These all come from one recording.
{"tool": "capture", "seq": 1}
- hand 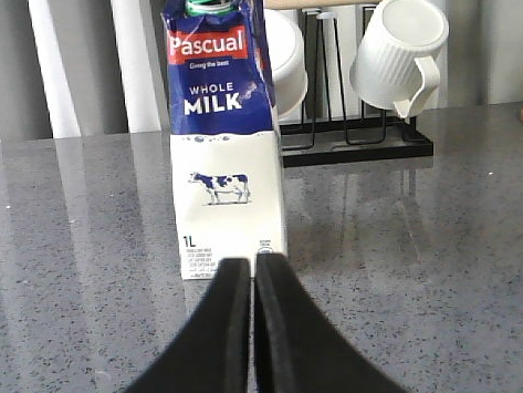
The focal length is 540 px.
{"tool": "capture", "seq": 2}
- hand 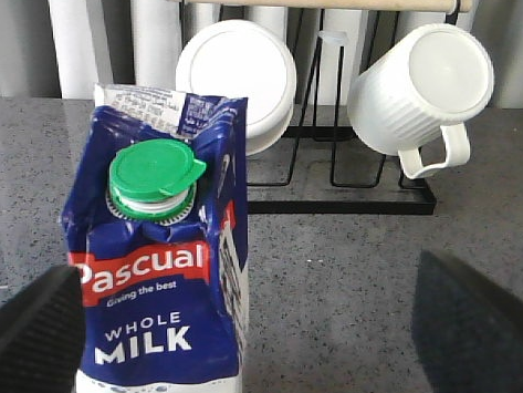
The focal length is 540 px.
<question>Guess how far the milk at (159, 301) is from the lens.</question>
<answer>From where the picture was taken, the milk at (159, 301) is about 8.0 in away.</answer>
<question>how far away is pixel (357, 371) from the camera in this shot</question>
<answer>Pixel (357, 371) is at a depth of 14.1 in.</answer>
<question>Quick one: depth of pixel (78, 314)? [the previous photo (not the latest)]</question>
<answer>Looking through the camera, pixel (78, 314) is about 14.3 in away.</answer>
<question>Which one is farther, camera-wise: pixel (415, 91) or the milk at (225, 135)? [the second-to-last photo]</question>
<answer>Measured from the camera, the farther of pixel (415, 91) and the milk at (225, 135) is pixel (415, 91).</answer>
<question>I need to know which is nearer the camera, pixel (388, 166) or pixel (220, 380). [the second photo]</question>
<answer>Depth-wise, of pixel (388, 166) and pixel (220, 380), the nearer is pixel (220, 380).</answer>
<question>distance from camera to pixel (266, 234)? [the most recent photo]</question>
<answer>The distance from the camera to pixel (266, 234) is 17.8 in.</answer>
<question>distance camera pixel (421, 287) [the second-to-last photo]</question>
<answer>The z-distance from the camera to pixel (421, 287) is 14.2 in.</answer>
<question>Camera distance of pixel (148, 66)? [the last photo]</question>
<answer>In camera coordinates, pixel (148, 66) has a depth of 23.0 in.</answer>
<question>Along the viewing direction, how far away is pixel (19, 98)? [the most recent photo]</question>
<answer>The depth of pixel (19, 98) is 23.8 in.</answer>
